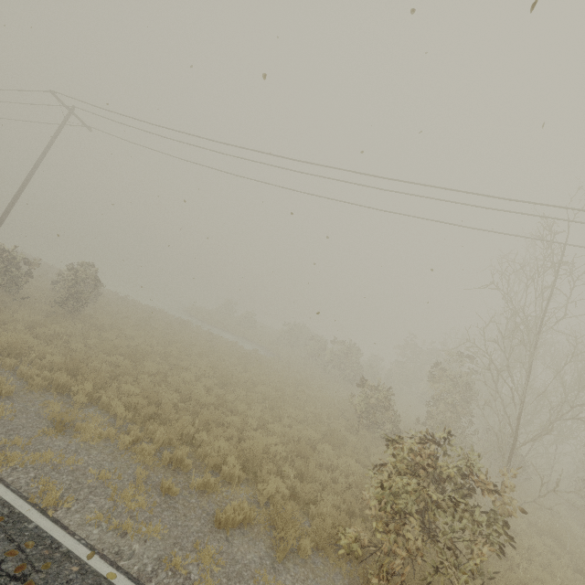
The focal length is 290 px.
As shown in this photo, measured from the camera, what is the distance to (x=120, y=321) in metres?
18.6

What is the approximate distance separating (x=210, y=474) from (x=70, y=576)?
10.2 feet

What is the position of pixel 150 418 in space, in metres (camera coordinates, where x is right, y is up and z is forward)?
(-4.62, -4.09, 9.51)

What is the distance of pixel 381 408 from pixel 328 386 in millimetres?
6889

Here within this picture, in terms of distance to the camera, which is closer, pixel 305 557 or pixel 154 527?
pixel 154 527

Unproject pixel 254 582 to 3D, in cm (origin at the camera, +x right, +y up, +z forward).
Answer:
(-66, -504, 508)

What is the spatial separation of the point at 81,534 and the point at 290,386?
13158 millimetres

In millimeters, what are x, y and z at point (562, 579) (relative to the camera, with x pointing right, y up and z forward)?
(7755, -8254, 8398)

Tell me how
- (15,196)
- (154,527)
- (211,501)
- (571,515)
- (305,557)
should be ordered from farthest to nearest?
(15,196) → (571,515) → (211,501) → (305,557) → (154,527)

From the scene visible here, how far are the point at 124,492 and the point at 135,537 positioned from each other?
1.00m

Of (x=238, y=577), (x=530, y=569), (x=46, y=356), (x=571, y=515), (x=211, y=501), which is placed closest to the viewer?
(x=238, y=577)

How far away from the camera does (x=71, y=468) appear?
20.2 feet

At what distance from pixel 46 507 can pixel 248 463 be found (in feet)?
15.3

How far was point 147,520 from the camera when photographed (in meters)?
5.59

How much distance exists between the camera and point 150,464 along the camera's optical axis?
277 inches

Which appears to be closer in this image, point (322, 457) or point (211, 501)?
point (211, 501)

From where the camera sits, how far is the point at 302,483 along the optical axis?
8.20 meters

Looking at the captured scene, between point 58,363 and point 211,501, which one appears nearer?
point 211,501

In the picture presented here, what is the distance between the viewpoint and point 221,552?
17.9ft

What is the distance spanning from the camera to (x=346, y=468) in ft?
32.1
